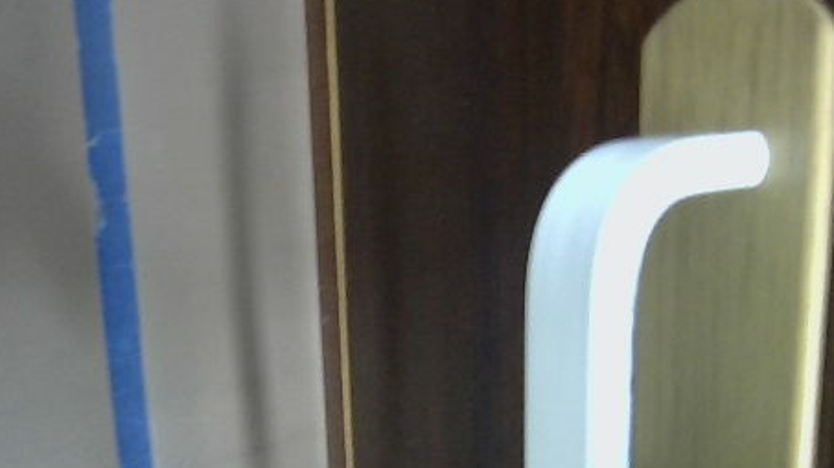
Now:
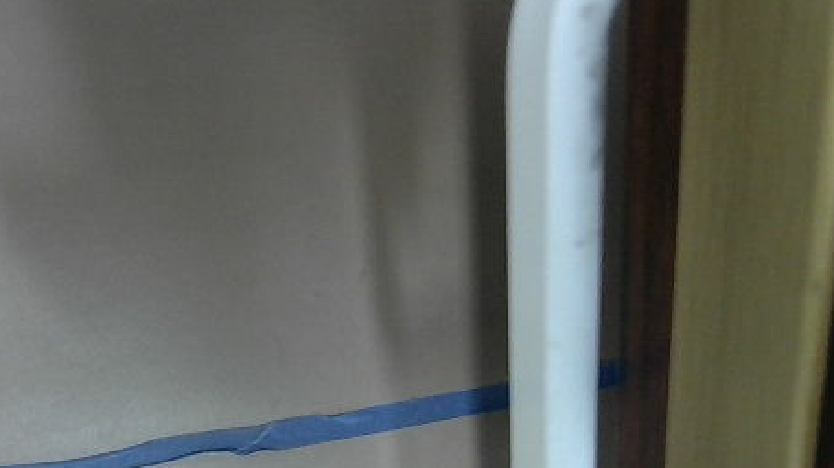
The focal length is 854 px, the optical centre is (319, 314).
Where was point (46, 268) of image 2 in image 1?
out of view
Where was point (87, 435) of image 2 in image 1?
out of view
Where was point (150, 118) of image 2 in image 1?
out of view
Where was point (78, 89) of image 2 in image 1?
out of view
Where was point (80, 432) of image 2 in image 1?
out of view
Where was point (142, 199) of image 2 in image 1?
out of view
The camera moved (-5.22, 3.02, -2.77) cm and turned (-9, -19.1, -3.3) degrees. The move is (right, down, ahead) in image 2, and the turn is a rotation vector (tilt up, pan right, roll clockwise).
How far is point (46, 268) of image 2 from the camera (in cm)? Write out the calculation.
Same point in image 1: out of view, so can't triangulate
Estimated depth ≈ 24.8 cm
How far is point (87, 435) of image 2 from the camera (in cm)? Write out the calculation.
Same point in image 1: out of view, so can't triangulate
Estimated depth ≈ 26.7 cm
